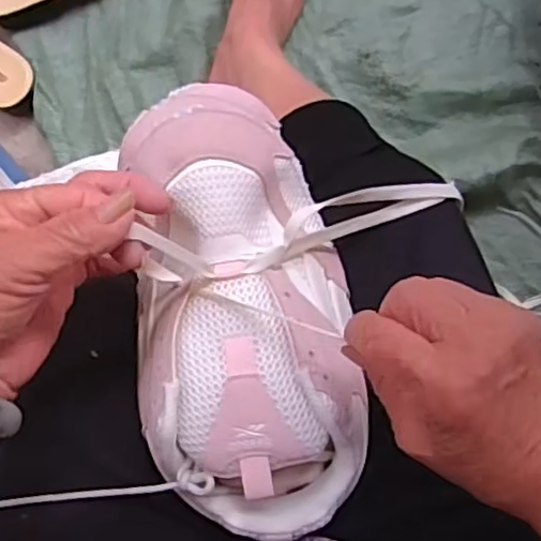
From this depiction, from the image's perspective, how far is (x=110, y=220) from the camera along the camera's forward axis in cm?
28.8

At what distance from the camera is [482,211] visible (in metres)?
0.752

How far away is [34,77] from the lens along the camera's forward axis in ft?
2.520

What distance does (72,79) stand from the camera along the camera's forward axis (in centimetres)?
78.4

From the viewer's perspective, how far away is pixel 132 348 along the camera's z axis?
39.5 cm

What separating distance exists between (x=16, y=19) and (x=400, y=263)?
579 millimetres

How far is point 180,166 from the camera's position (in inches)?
14.69

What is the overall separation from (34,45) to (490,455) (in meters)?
0.705

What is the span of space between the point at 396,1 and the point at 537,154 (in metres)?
0.229

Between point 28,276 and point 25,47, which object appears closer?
point 28,276

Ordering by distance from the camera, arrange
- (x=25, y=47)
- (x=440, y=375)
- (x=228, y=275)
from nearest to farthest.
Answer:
(x=440, y=375), (x=228, y=275), (x=25, y=47)

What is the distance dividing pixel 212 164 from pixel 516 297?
0.495m

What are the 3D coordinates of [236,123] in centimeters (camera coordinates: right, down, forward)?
(-1.9, -8.0, 38.5)

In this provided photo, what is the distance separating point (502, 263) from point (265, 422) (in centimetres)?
49.2

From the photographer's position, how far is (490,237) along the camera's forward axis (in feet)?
2.520

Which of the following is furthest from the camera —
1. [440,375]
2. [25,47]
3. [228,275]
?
[25,47]

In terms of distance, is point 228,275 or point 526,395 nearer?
point 526,395

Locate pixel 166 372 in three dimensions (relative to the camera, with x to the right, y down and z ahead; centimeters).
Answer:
(-5.4, 5.3, 34.9)

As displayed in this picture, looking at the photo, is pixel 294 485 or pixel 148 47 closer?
pixel 294 485

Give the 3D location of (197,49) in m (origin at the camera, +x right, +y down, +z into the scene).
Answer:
(-0.080, -0.239, 0.768)

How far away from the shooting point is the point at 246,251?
0.374 metres

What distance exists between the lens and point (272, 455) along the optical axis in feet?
1.153

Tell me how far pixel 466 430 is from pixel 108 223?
0.168 m
